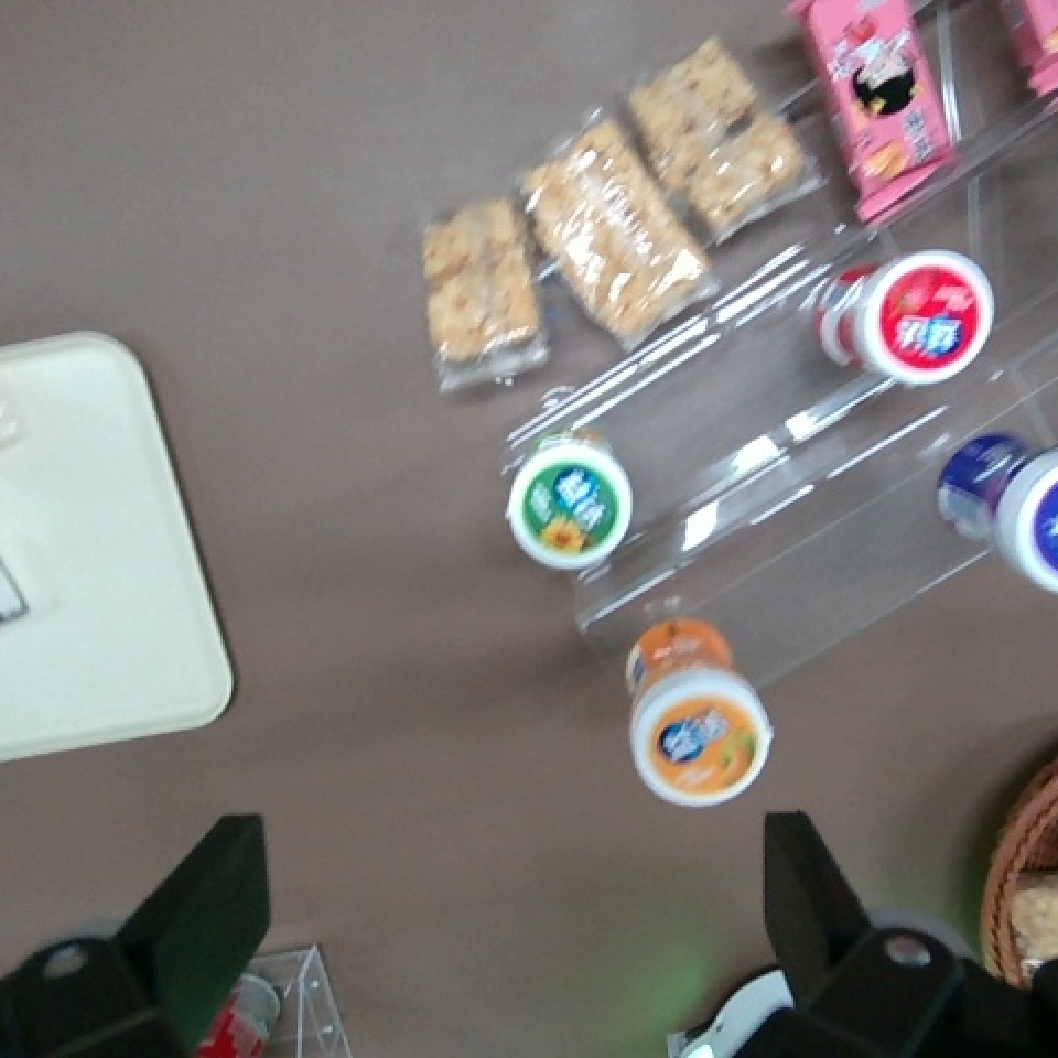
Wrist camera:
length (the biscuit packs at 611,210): 4.4 inches
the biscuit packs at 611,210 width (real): 2.7 inches
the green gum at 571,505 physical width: 2.2 inches
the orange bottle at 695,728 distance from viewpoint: 13.4 inches
